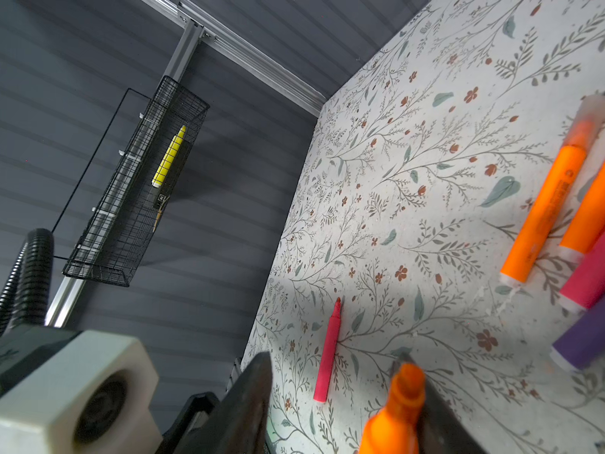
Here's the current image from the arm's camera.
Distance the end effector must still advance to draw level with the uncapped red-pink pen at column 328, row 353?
16.0cm

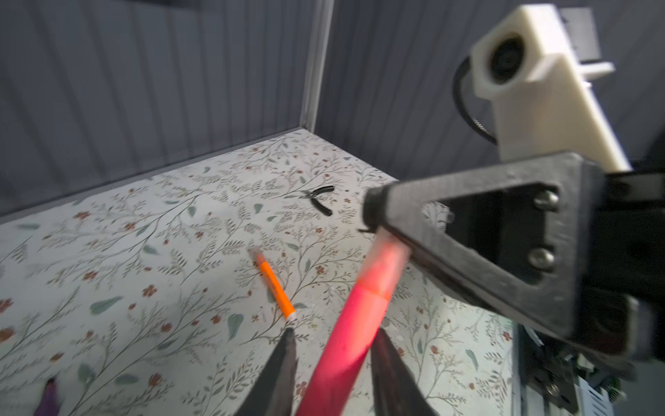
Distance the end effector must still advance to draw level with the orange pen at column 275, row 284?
20.5cm

